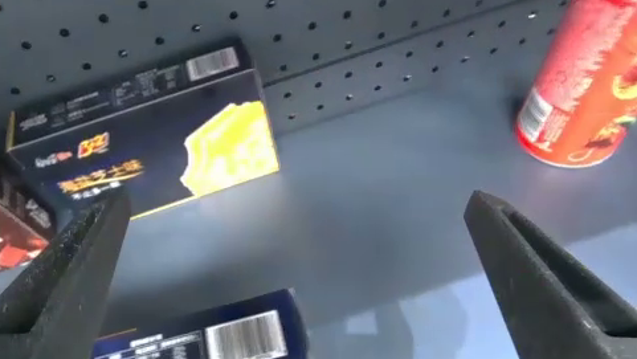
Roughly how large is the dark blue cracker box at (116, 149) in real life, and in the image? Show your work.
True span ≈ 16.2 cm
Edge pixels: (27, 178), (262, 102)
Span in pixels = √((262 - 27)² + (178 - 102)²) = 247 px
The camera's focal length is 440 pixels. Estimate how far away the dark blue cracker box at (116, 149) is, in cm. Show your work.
Distance = focal length · true span / span in pixels = 440 · 16.2 / 247 = 28.9 cm
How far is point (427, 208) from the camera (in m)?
0.309
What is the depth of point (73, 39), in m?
0.257
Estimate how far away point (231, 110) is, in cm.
28.2
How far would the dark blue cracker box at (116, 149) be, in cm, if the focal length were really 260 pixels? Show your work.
Distance = focal length · true span / span in pixels = 260 · 16.2 / 247 = 17.1 cm
